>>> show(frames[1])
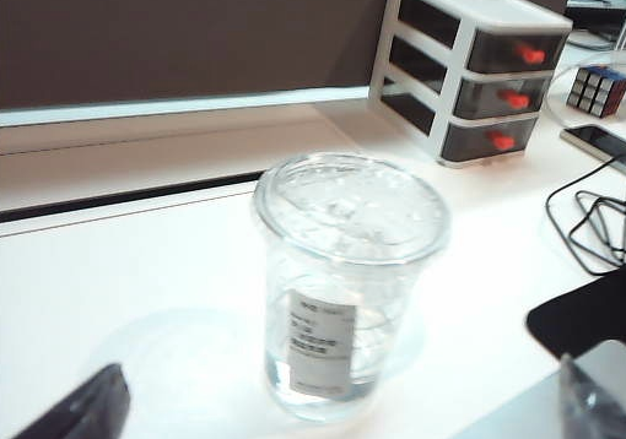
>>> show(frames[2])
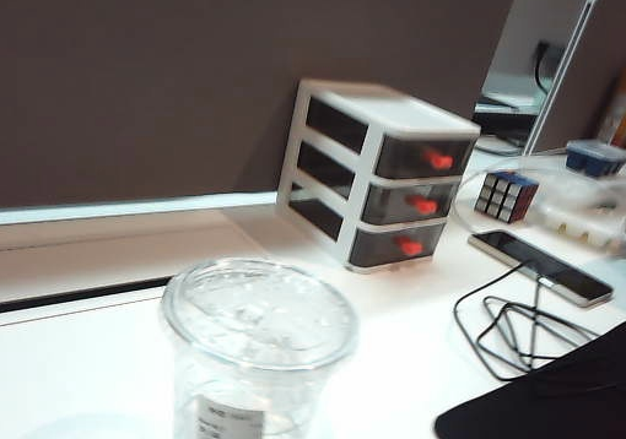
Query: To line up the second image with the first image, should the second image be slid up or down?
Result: up
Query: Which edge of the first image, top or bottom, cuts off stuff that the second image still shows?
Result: top
